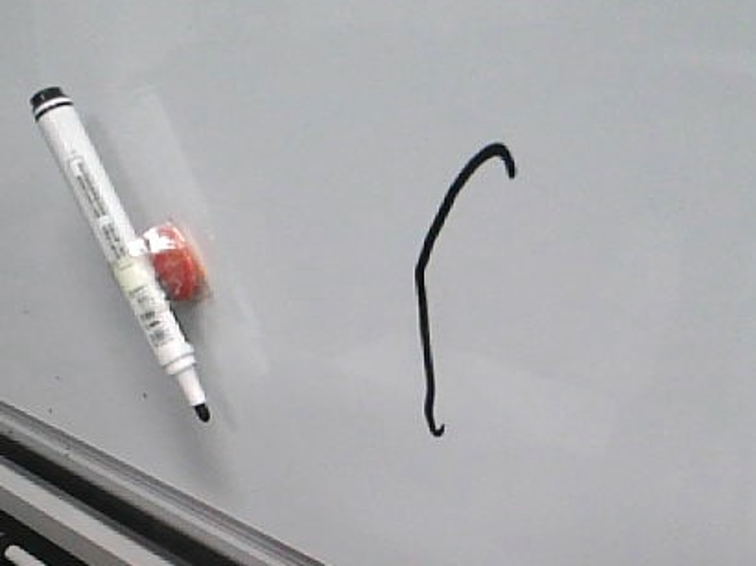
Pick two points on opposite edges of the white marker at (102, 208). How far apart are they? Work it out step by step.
True span ≈ 13.6 cm
Edges: (44, 91), (207, 418)
Apparent span = √((207 − 44)² + (418 − 91)²) = 365 px
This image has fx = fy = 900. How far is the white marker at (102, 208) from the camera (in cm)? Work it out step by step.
Depth = focal length × true span ÷ apparent span = 900 × 13.6 ÷ 365 = 33.5 cm
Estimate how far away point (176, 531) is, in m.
0.429
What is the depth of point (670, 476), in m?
0.250
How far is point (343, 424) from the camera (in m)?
0.327
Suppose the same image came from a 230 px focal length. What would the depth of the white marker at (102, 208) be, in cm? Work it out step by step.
Depth = focal length × true span ÷ apparent span = 230 × 13.6 ÷ 365 = 8.6 cm
